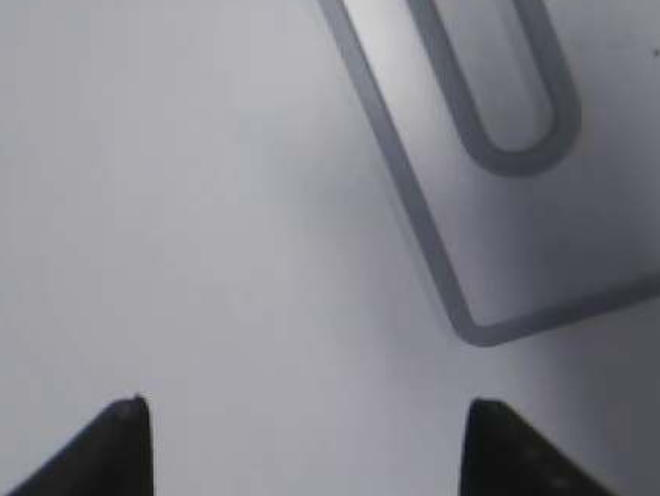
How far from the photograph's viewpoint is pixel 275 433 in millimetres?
317

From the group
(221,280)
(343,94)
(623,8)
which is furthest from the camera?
(221,280)

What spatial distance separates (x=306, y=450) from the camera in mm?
317

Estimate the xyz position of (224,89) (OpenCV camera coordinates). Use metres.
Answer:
(-0.040, -0.059, 0.282)

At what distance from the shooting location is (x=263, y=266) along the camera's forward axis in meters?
0.299

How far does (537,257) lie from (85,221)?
17.8 centimetres

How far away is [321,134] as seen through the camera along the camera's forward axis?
282mm

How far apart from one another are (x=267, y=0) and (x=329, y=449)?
180mm

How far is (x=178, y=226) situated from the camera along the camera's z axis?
0.981ft

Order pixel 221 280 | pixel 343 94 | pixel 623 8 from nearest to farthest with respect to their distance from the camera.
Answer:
pixel 623 8
pixel 343 94
pixel 221 280

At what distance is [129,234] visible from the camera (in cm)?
30.3

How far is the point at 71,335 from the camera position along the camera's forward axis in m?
0.319

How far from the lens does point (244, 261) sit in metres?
0.299

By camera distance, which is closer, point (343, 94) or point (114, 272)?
point (343, 94)

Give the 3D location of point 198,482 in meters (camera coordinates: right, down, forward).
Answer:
(-0.058, 0.103, 0.329)

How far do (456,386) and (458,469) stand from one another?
0.040 meters

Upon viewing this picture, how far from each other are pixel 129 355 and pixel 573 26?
8.39 inches

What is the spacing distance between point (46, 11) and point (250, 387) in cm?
16.9

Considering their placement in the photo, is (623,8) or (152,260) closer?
(623,8)

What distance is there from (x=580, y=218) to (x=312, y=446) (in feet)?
0.463

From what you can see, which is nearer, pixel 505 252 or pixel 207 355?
pixel 505 252

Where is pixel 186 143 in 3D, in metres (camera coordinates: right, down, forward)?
(-0.056, -0.040, 0.290)

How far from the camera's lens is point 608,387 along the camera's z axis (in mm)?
292
